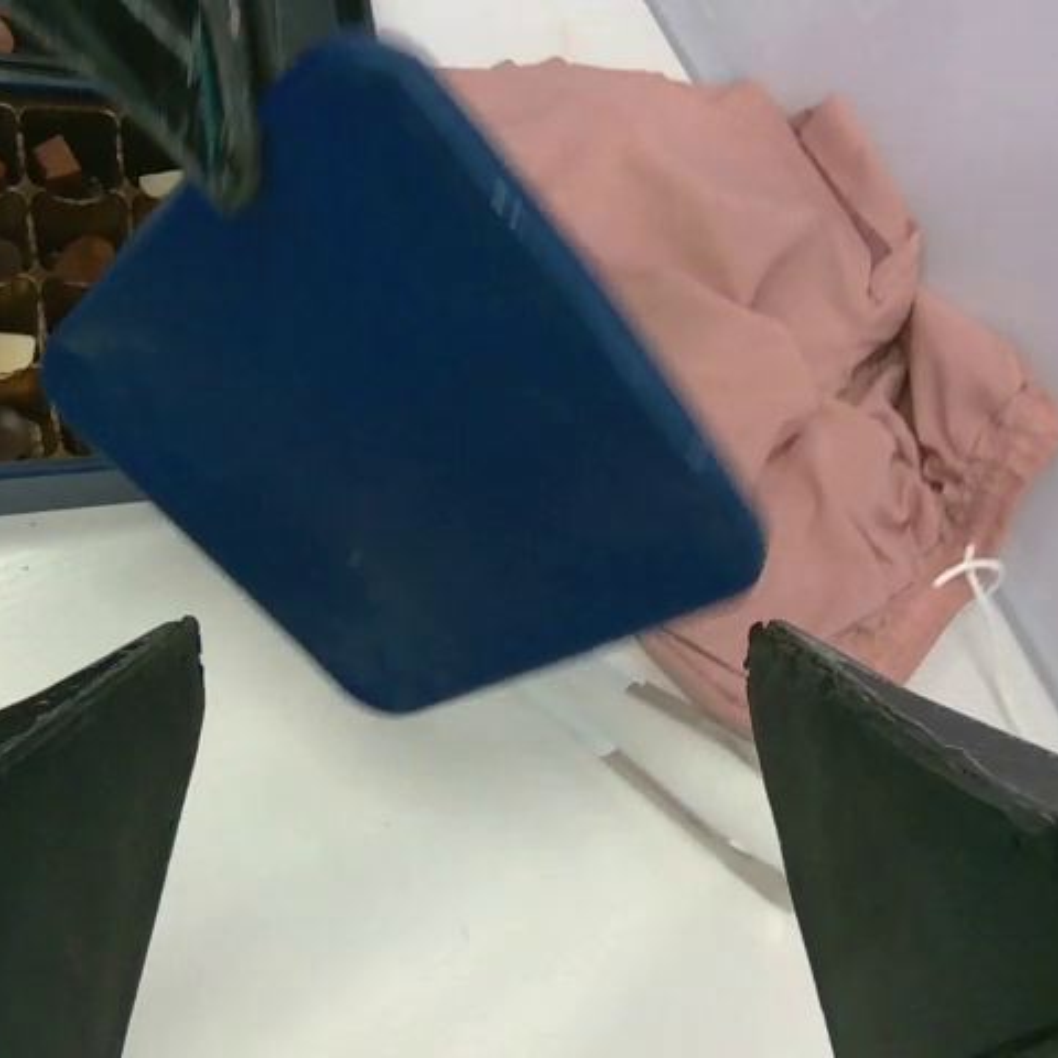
Question: Splitting the photo down the middle, which half would be safe to throw away if the blue lid is needed, right or left? Answer in JSON.
Answer: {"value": "right"}

Question: With x increasing rightward, is the step dx from the blue lid to the image centre positive? Answer in JSON.
Answer: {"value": "yes"}

Question: If this photo were printed on thin paper and viewed from the back against a light, which side would the pink cloth @ (873, 408) be on, left or right? Answer in JSON.
Answer: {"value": "left"}

